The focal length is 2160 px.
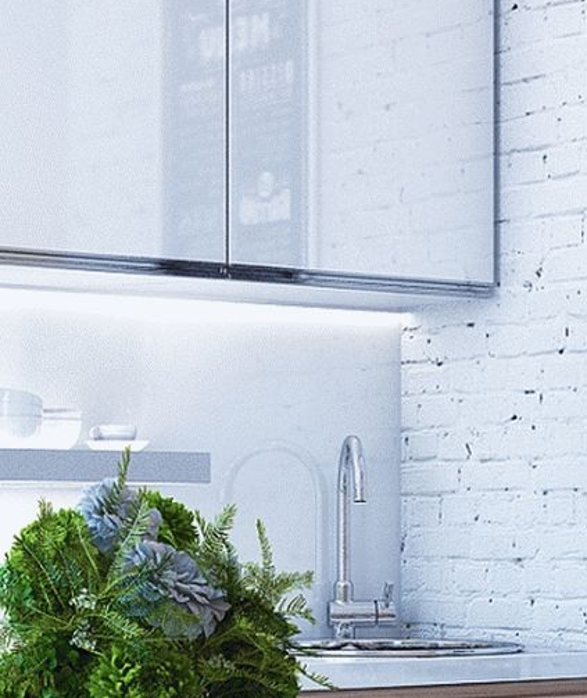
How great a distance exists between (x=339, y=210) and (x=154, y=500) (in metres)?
2.09

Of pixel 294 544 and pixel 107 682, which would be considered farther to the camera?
pixel 294 544

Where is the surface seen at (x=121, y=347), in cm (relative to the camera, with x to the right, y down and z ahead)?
(-33, 0, 415)

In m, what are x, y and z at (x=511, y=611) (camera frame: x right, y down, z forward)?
(0.43, 0.52, 4.24)

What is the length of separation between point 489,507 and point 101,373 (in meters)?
0.82

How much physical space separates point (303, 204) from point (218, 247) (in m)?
0.22

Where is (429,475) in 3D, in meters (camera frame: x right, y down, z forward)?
(0.28, 0.26, 4.47)

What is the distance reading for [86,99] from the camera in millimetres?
3782

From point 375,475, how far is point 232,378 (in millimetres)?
406

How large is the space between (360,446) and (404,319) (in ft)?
1.17

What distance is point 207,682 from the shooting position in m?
2.00

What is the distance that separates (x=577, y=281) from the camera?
4147mm

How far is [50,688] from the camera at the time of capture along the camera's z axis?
1.97 m

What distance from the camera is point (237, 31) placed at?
402cm

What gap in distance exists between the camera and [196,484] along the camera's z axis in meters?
4.18

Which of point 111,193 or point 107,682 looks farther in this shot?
point 111,193

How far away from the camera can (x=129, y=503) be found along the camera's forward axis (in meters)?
2.07

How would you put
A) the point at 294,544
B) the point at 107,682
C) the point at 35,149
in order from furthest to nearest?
the point at 294,544 > the point at 35,149 > the point at 107,682

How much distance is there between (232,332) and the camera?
4.32 meters

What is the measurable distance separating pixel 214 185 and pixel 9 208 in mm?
451

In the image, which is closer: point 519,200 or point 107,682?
point 107,682

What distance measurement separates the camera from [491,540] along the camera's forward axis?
4.29 m

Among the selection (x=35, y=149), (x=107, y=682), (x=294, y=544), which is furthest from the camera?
(x=294, y=544)
